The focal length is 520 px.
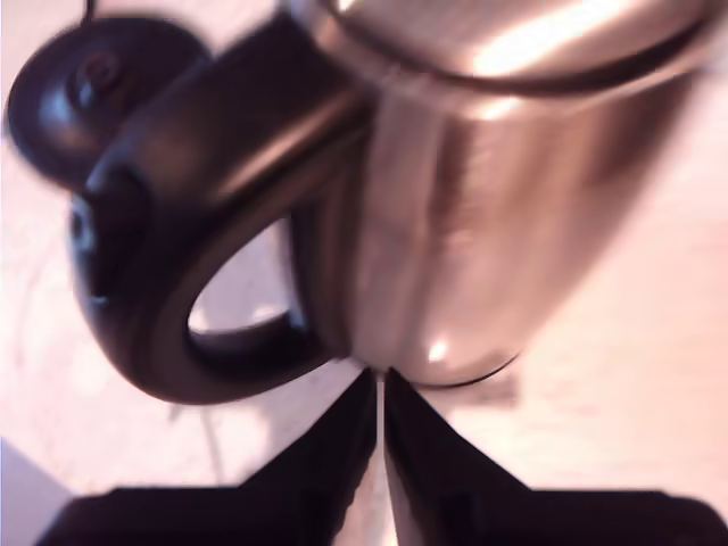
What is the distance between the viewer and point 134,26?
0.37m

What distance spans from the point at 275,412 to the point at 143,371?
0.16 meters

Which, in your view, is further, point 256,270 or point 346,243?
point 256,270

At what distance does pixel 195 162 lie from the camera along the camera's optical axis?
0.11 metres

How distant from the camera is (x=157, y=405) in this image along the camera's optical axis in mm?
300

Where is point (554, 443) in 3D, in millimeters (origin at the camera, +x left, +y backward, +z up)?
(-102, -290, -95)

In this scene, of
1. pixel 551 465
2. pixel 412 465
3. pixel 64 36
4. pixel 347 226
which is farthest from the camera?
pixel 64 36

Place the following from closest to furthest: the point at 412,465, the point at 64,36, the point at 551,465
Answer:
the point at 412,465
the point at 551,465
the point at 64,36

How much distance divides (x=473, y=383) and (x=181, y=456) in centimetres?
17.0

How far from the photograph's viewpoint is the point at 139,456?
0.29 m

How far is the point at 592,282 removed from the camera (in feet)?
1.06

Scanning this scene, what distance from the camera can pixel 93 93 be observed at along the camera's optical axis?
1.138 ft

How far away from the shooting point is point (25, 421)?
0.30 m

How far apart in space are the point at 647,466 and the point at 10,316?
0.38 metres

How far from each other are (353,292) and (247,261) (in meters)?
0.17

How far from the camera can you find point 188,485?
0.28m

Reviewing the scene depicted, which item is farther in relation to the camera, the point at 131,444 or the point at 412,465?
the point at 131,444

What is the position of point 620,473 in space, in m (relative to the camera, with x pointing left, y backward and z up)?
(-0.136, -0.284, -0.110)

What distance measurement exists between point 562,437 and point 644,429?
4.6 centimetres

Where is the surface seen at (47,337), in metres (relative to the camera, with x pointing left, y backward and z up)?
(0.196, -0.316, -0.039)

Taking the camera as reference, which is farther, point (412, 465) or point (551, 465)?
point (551, 465)

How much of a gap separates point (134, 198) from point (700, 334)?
32.1 centimetres

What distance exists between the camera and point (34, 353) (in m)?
0.31
